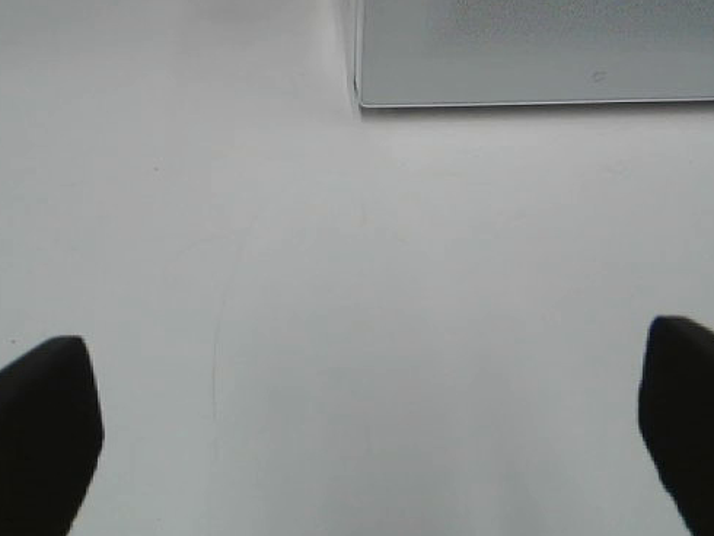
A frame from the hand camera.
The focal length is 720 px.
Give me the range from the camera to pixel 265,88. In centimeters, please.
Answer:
Around 56.1 centimetres.
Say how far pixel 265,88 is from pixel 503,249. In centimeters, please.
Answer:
Looks like 23.2 centimetres.
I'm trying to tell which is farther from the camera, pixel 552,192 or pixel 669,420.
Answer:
The farther one is pixel 552,192.
